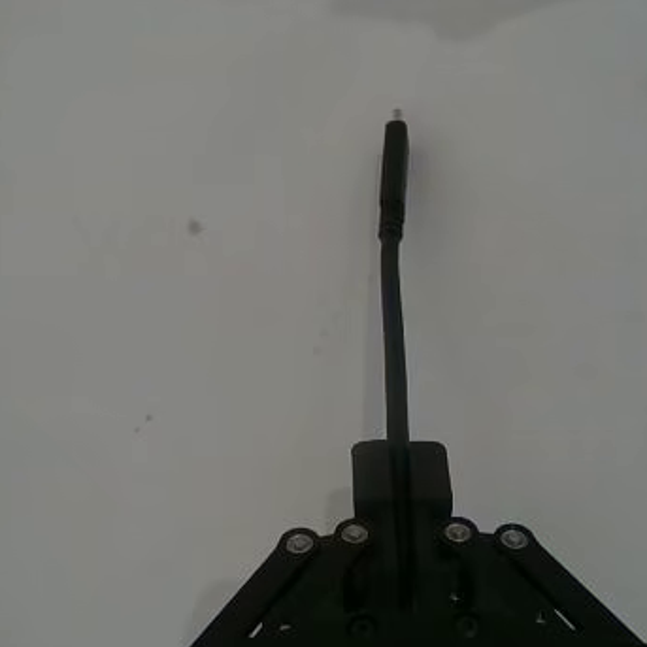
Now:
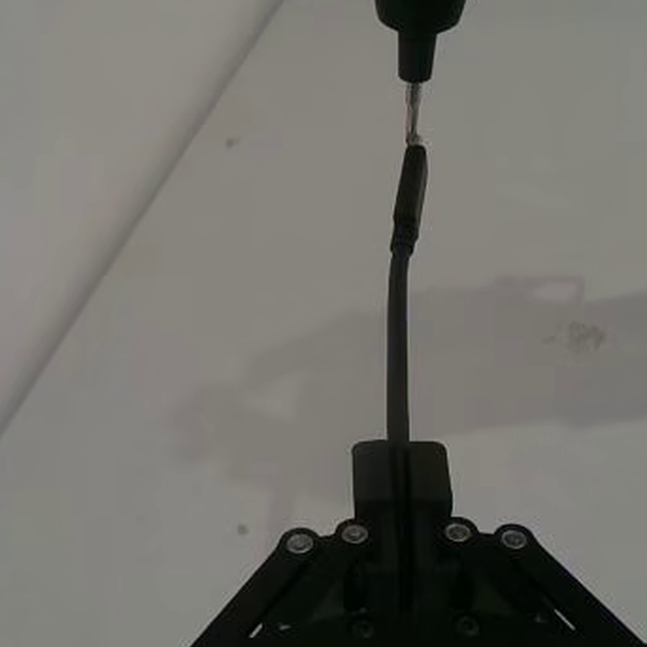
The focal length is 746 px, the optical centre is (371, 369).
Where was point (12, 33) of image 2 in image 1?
out of view
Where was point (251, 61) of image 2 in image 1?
out of view
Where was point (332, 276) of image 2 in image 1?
out of view
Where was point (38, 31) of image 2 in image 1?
out of view
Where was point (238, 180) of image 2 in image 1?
out of view
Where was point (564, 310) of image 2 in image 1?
out of view
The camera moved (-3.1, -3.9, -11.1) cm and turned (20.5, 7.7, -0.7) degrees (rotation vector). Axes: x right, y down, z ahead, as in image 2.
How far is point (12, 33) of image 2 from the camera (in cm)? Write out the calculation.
Match in image 1: out of view, so can't triangulate
Estimated depth ~ 43.6 cm
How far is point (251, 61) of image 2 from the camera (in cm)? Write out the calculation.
Match in image 1: out of view, so can't triangulate
Estimated depth ~ 59.6 cm
